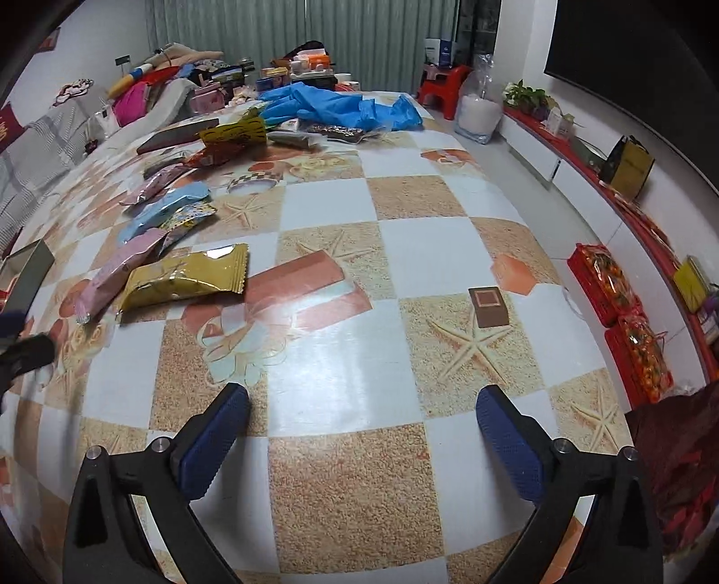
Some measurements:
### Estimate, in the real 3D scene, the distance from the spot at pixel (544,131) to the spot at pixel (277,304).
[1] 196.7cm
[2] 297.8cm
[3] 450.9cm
1

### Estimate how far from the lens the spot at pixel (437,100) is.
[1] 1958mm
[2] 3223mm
1

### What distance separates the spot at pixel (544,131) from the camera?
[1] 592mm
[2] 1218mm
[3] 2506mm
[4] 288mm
2

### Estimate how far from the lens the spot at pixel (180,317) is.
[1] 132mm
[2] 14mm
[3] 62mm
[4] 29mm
1

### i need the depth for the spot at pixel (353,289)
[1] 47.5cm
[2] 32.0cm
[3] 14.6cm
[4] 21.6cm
3

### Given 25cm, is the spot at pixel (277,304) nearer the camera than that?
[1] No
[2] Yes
2

